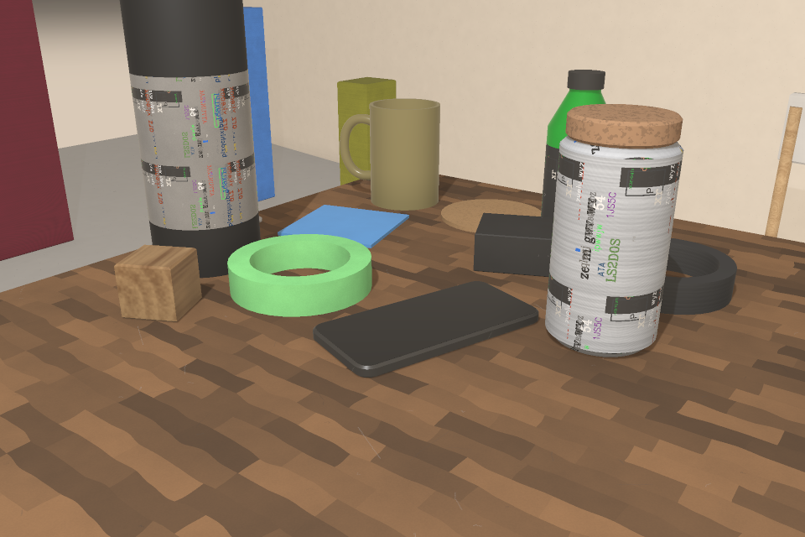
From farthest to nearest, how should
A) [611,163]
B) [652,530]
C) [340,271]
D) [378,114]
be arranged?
1. [378,114]
2. [340,271]
3. [611,163]
4. [652,530]

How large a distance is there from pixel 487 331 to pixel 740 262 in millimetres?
269

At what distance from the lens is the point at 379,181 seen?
747mm

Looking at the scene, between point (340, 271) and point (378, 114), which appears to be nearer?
point (340, 271)

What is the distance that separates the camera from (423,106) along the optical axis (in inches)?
30.28

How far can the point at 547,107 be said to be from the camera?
3.338m

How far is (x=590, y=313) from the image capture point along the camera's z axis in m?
0.446

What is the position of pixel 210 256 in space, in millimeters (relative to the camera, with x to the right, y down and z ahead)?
(-151, -10, 574)

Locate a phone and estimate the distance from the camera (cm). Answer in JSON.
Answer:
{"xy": [422, 327], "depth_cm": 47.9}

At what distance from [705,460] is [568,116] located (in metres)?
0.205

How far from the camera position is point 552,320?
47.2 centimetres

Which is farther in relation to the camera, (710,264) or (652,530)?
(710,264)

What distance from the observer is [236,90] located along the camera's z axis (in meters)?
0.547

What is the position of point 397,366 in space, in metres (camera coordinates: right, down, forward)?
(-0.003, 0.059, 0.442)

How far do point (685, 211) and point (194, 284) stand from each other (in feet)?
9.094

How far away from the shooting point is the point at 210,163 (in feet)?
1.800

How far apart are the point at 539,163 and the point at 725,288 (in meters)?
3.005

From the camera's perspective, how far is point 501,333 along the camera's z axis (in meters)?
0.486

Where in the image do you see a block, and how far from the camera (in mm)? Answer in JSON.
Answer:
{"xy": [158, 283], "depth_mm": 494}
